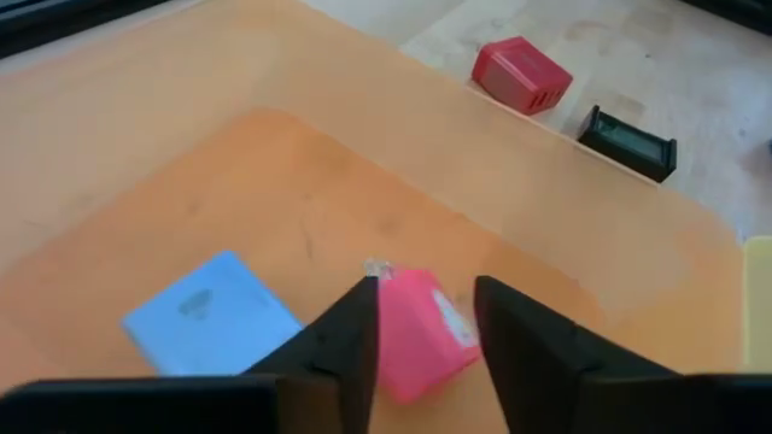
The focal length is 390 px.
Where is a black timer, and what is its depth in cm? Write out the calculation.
Location: (627, 142)
Edge pixels: (584, 119), (676, 166)
Size in pixels = √((676 - 584)² + (166 - 119)²) = 103 px
True size ≈ 6.6 cm
Distance from the camera = focal length × true size / size in pixels = 390 × 6.6 / 103 = 25.0 cm
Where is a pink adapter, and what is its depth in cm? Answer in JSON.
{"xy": [415, 332], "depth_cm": 13.9}
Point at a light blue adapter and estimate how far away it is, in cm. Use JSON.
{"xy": [212, 320], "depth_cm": 13.7}
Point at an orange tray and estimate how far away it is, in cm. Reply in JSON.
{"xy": [579, 229], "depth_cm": 19.2}
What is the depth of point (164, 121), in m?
0.197
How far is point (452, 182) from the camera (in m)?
0.217
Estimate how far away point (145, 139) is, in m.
0.192
